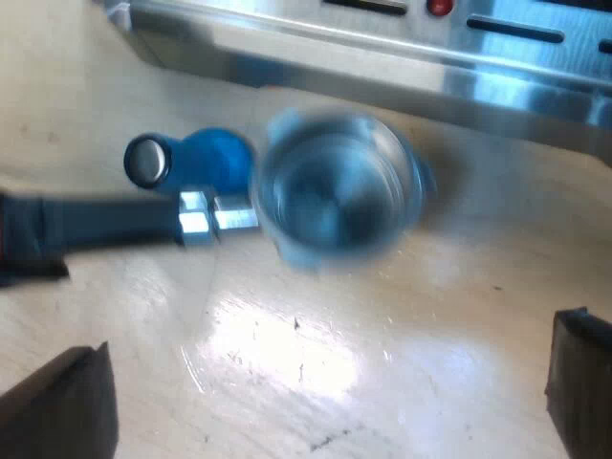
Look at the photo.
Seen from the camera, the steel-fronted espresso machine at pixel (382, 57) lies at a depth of 23.8cm.
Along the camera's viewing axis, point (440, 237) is 28.5cm out.
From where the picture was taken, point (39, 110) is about 35.4cm away.
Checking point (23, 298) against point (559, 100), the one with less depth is point (559, 100).
